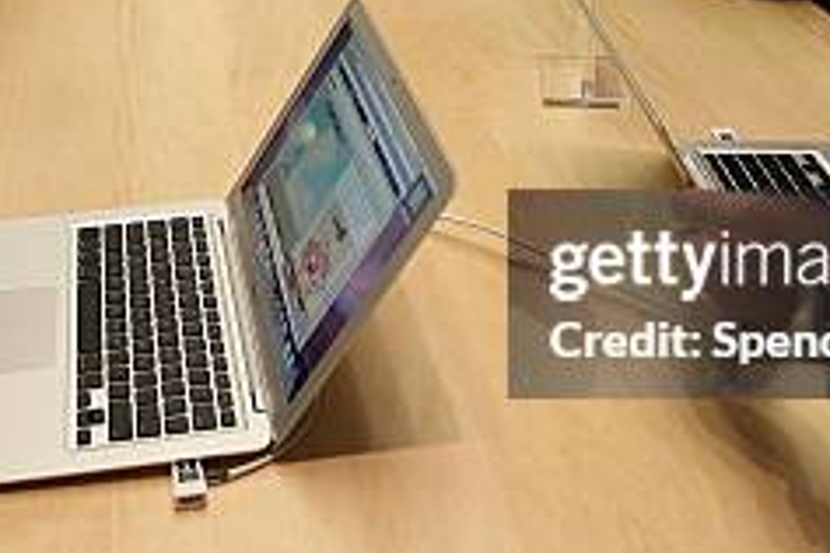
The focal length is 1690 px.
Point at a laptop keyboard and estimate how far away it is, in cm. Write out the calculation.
Location: (148, 334)
Opposite edges: (145, 222), (152, 439)
Apparent size = sqrt((152 - 145)^2 + (439 - 222)^2) = 217 px
Actual size ≈ 15.2 cm
Depth = focal length * actual size / apparent size = 1690 * 15.2 / 217 = 118.4 cm
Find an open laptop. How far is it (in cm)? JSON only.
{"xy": [194, 295], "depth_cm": 122.2}
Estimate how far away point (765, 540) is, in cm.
105.0
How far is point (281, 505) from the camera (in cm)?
107.6
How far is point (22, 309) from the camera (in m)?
1.223
